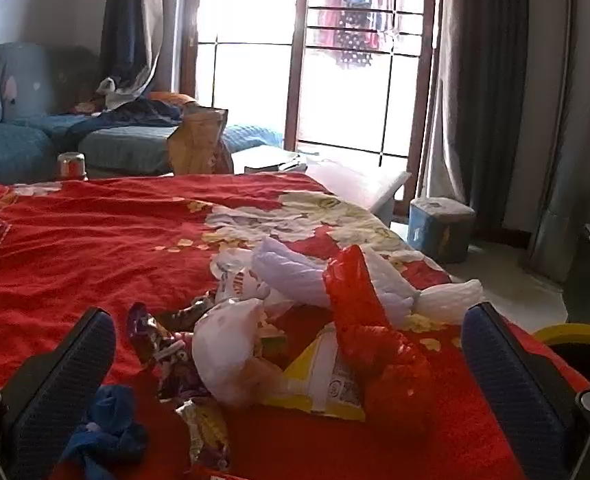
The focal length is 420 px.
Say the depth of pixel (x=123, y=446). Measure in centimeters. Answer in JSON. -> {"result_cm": 20.9}
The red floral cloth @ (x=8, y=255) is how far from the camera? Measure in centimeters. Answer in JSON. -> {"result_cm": 42.0}
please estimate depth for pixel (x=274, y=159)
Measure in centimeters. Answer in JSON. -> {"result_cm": 159.6}
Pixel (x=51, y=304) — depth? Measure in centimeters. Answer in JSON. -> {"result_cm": 35.7}
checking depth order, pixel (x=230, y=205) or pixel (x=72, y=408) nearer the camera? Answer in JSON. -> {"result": "pixel (x=72, y=408)"}
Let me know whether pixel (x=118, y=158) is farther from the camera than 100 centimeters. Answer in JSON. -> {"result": true}
